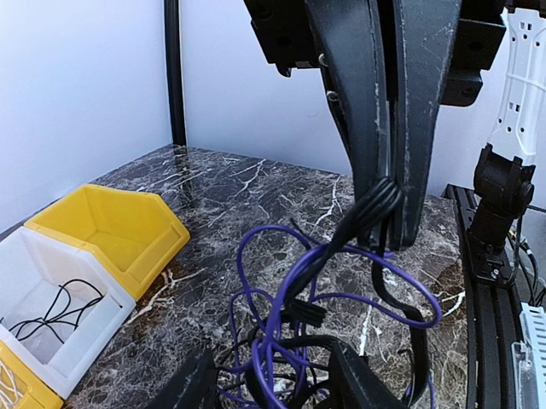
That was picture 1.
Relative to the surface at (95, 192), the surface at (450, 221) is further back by 68 millimetres.
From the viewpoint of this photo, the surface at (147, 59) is 649 millimetres away.
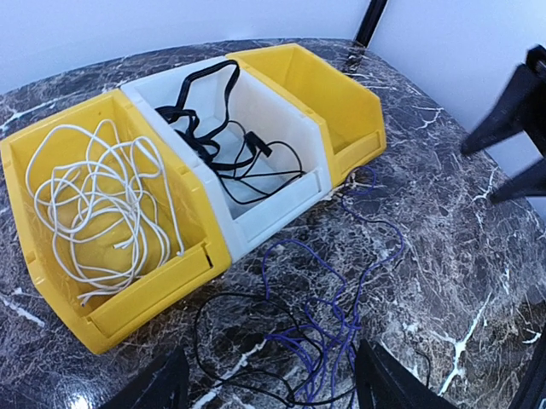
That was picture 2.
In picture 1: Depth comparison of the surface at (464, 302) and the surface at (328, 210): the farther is the surface at (328, 210).
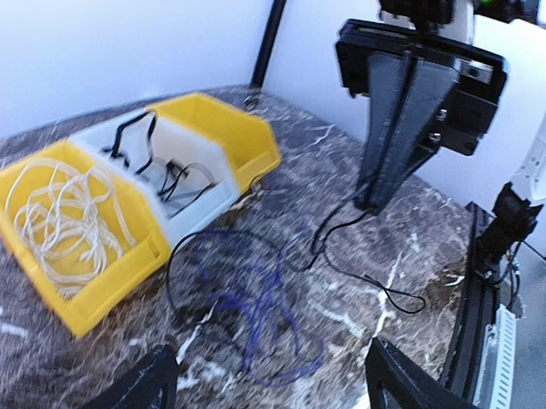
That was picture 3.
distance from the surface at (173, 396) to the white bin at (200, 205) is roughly 235 millimetres
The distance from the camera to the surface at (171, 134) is 348 millimetres.
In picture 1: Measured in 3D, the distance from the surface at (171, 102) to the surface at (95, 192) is 495 millimetres.
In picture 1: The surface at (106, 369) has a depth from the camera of 213 millimetres.
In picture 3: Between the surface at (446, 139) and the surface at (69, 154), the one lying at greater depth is the surface at (69, 154).
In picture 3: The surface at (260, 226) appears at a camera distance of 365 millimetres.
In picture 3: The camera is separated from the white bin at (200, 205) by 304 millimetres.
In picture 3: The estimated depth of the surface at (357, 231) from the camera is 406 millimetres.
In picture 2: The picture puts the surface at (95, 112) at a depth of 217 millimetres.
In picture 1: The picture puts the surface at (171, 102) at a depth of 770 millimetres.
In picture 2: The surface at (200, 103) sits 309 millimetres from the camera.
